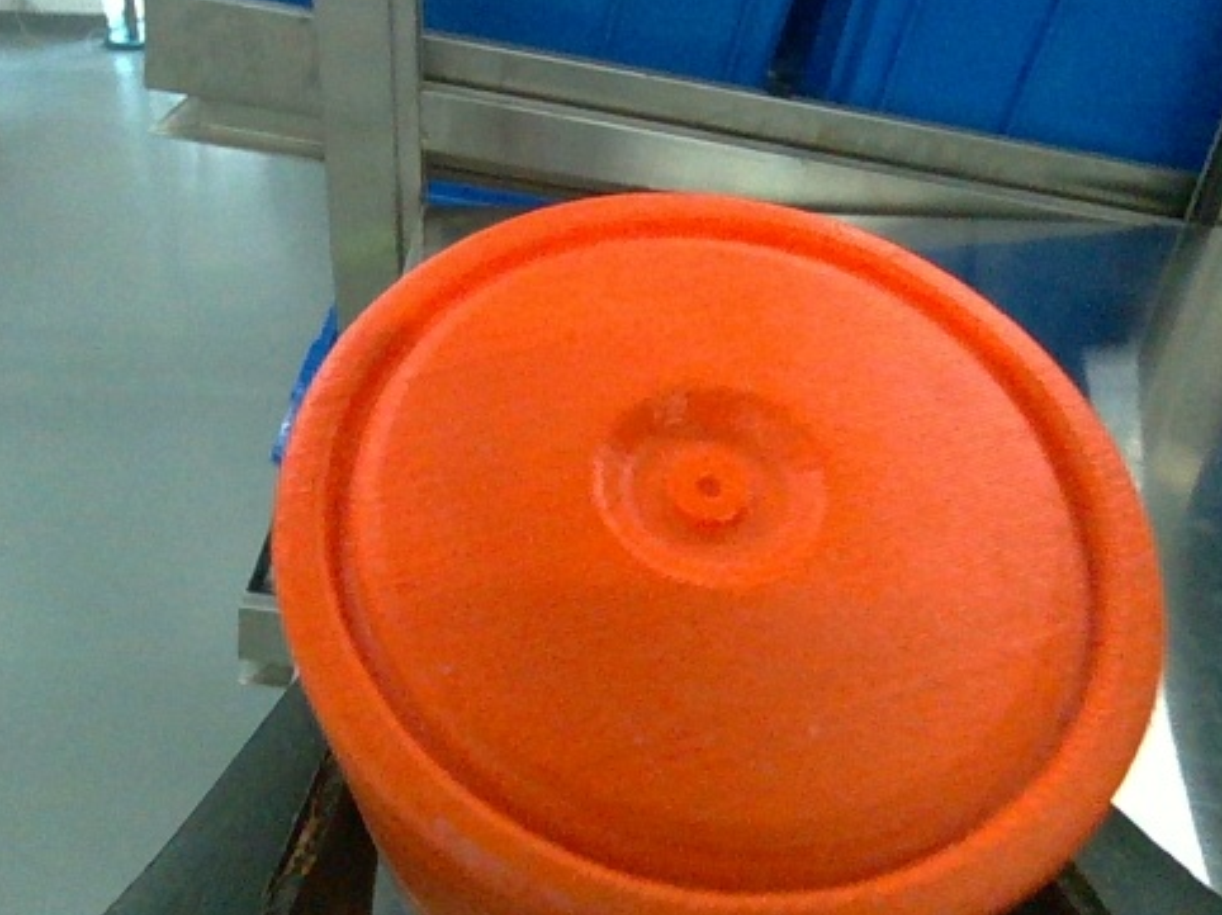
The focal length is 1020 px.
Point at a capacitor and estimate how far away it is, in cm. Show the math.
Location: (713, 607)
Endpoints: (339, 762), (1093, 413)
Apparent span = sqrt((1093 - 339)^2 + (762 - 413)^2) = 831 px
True span ≈ 5.3 cm
Distance from the camera = focal length * true span / apparent span = 1020 * 5.3 / 831 = 6.5 cm
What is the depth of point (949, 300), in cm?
6.7
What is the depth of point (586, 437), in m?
0.064
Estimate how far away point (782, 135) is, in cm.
73.5
